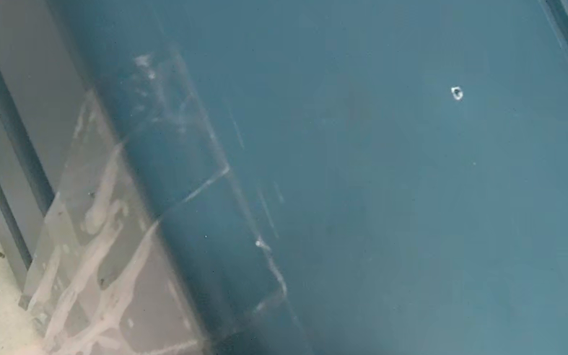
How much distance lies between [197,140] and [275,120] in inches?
0.88

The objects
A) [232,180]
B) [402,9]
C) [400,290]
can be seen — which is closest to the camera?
[232,180]

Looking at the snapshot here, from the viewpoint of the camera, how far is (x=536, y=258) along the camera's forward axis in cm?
13.5

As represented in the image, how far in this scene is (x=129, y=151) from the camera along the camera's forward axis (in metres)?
0.081

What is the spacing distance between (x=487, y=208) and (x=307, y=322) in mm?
68

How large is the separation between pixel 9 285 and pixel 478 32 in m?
0.255

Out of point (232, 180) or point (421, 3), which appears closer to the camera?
point (232, 180)

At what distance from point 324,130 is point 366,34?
0.033 m

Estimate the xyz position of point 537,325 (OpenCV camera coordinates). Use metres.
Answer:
(0.068, 0.037, 0.127)

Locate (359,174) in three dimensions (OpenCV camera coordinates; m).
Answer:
(0.017, -0.001, 0.108)

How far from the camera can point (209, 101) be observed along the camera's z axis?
9.4 centimetres

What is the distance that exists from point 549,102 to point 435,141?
0.069 meters

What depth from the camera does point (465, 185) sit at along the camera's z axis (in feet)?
0.417

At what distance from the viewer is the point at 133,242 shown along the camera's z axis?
0.275 ft

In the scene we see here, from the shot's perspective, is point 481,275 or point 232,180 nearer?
point 232,180

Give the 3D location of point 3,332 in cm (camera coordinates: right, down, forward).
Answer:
(-14.3, 7.4, 26.1)

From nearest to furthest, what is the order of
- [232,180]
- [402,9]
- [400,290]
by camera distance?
[232,180] < [400,290] < [402,9]

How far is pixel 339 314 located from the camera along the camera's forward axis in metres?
0.094

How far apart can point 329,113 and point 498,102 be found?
7.0 centimetres

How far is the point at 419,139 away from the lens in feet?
0.403

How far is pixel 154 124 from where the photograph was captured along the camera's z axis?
0.082 meters

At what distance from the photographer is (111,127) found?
82 millimetres

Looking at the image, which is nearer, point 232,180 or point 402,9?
point 232,180
